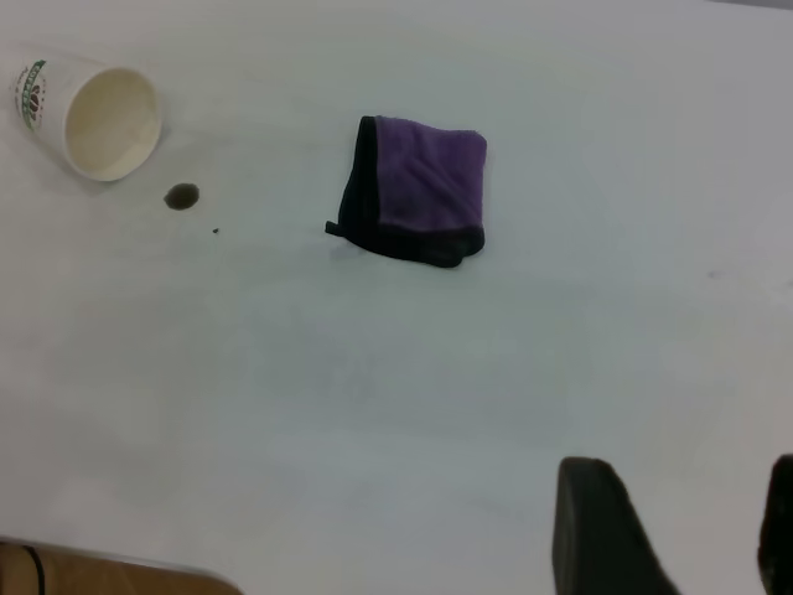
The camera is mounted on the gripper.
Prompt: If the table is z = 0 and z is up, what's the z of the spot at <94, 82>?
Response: roughly 7.4 cm

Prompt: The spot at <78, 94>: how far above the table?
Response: roughly 7.8 cm

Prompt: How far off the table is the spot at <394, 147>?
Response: roughly 1.6 cm

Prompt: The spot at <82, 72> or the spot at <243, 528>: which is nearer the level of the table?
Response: the spot at <243, 528>

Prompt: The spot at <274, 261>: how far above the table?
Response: roughly 0.0 cm

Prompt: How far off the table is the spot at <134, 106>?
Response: roughly 2.9 cm

